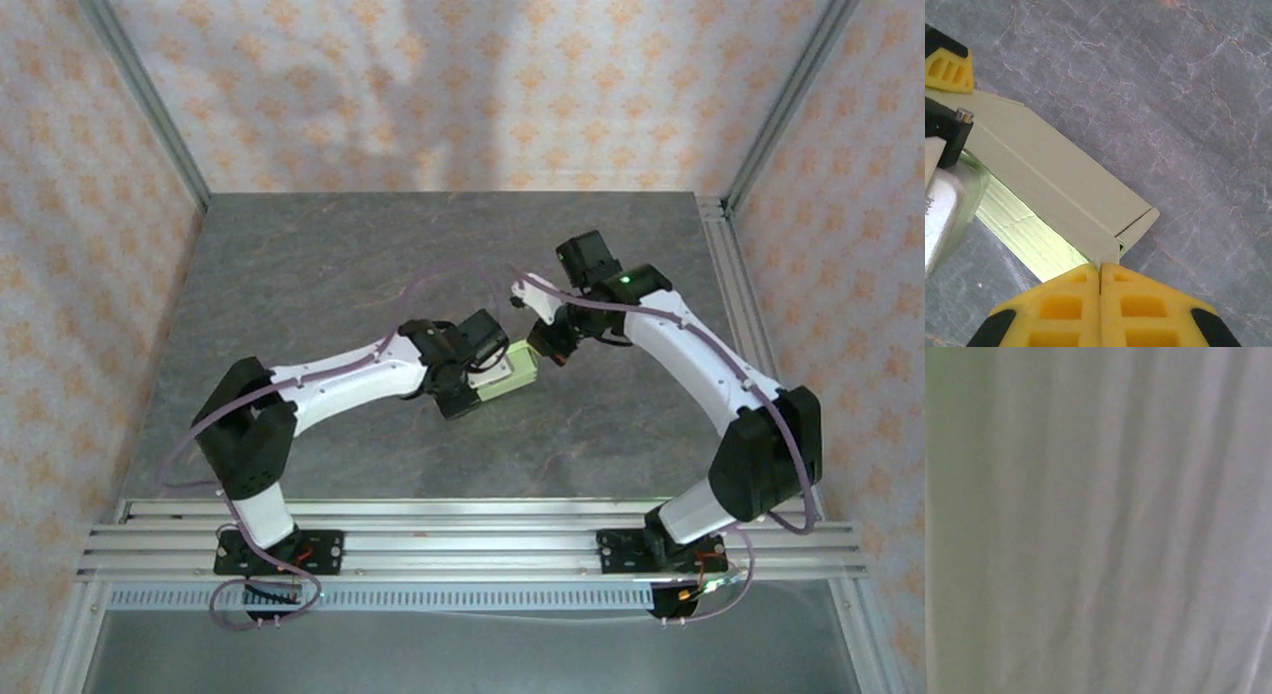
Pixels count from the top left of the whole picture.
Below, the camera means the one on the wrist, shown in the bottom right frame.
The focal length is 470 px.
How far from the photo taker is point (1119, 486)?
0.154ft

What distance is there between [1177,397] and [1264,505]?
0.015 metres

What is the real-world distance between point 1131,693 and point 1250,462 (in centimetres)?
2.9

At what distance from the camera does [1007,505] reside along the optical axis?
0.047m

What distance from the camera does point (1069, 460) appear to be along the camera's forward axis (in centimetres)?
4.6

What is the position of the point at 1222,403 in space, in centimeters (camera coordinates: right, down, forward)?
(1.2, -1.1, 4.5)

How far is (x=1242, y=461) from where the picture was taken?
4.7 centimetres

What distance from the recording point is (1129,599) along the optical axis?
0.166 ft

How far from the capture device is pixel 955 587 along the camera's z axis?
50mm

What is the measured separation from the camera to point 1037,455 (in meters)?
0.045

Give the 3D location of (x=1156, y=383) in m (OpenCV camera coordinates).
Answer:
(0.005, -0.013, 0.044)

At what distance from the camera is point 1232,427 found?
0.046 metres
